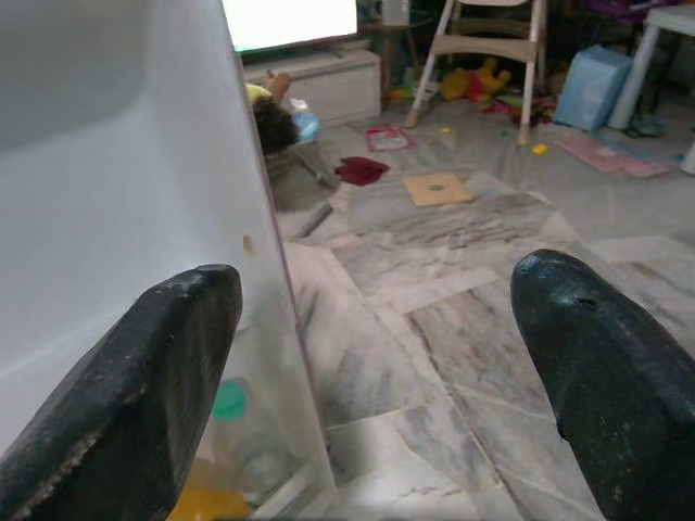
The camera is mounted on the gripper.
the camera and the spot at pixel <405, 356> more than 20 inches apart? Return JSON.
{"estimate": true}
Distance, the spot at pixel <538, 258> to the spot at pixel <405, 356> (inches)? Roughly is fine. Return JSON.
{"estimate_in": 38}
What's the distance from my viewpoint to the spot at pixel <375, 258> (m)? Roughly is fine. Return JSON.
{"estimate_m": 1.31}
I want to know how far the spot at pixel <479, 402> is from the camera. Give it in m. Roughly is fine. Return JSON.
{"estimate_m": 0.93}
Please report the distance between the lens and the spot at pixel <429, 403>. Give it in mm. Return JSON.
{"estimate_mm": 932}
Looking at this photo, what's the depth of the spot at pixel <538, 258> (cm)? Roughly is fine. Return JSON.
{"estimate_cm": 10}
